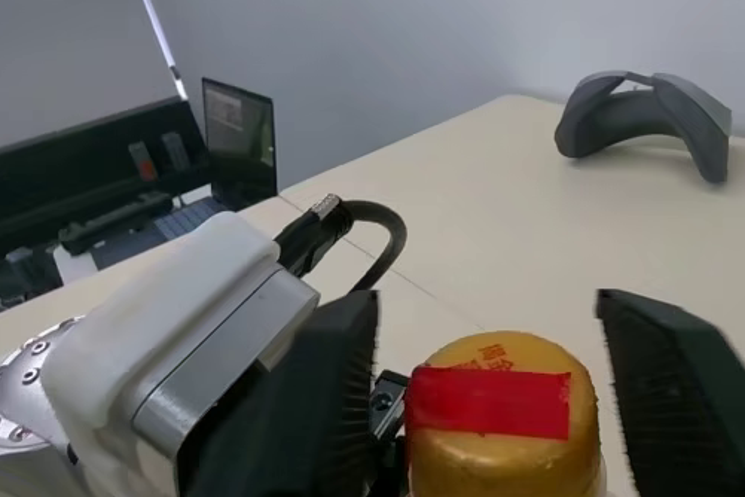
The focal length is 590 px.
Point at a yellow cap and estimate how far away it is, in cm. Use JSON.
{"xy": [501, 494], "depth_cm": 7.5}
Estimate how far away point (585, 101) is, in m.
0.55
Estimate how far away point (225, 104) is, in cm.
88.1
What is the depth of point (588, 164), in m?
0.59
